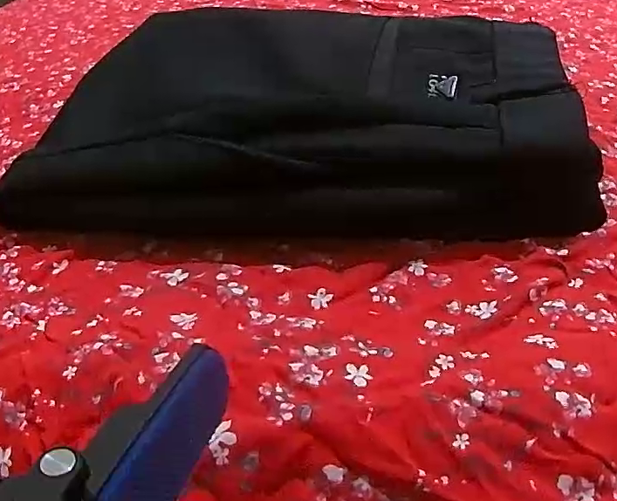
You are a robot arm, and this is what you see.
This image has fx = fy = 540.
distance from camera to the surface at (541, 65) ... 26.7 cm
further back: the surface at (566, 203) or the surface at (74, 120) ... the surface at (74, 120)
spatial distance the surface at (74, 120) to the surface at (541, 65) ... 27.8 cm
less depth (the surface at (581, 346) vs the surface at (295, 95)) ... the surface at (581, 346)
